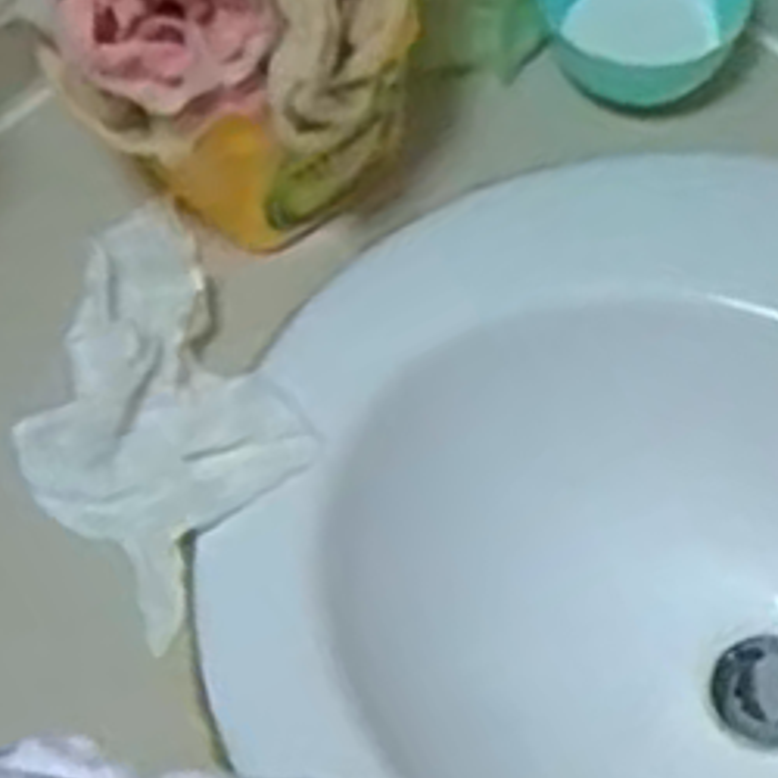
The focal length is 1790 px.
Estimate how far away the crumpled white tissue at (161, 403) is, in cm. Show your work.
Edges: (149, 207), (161, 654)
Real size ≈ 19.2 cm
Apparent size = √((161 - 149)² + (654 - 207)²) = 447 px
Depth = focal length × real size / apparent size = 1790 × 19.2 / 447 = 76.9 cm
